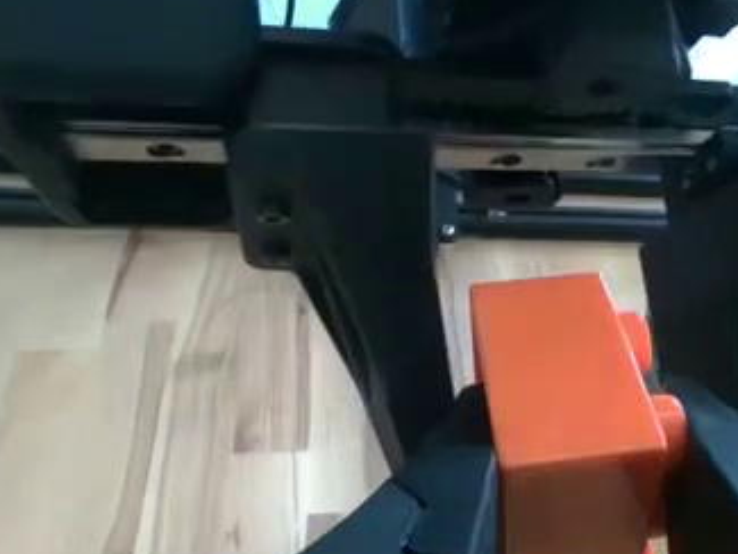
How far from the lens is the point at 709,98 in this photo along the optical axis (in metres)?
0.135

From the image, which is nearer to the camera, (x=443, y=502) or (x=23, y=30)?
(x=443, y=502)

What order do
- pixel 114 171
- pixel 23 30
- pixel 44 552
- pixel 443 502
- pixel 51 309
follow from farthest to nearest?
pixel 51 309 > pixel 44 552 > pixel 114 171 > pixel 23 30 > pixel 443 502

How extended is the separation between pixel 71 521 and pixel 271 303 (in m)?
0.180

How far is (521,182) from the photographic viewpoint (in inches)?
6.32

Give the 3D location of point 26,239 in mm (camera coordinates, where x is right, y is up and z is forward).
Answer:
(-233, 26, 560)

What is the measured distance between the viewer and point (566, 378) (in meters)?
0.092

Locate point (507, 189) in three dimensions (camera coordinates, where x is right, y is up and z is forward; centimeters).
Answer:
(3.1, 2.0, 16.3)

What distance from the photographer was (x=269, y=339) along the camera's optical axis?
0.511 meters

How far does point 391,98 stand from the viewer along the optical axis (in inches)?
4.92

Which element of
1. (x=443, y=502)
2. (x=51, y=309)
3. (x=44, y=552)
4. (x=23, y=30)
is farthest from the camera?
(x=51, y=309)

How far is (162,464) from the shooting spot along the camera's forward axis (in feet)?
1.471

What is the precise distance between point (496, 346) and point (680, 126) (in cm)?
7.3

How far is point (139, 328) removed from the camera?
51.3 cm

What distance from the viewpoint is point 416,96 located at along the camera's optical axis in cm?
12.5

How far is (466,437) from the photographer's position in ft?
0.284

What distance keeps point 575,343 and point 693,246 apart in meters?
0.073

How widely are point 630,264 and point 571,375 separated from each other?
51.5cm

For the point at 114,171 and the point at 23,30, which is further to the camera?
the point at 114,171

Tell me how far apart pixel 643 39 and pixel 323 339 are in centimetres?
40.1

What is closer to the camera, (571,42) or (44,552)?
(571,42)

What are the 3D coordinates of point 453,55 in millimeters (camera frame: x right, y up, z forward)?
(15, 40, 132)

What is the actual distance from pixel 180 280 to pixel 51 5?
0.442 metres
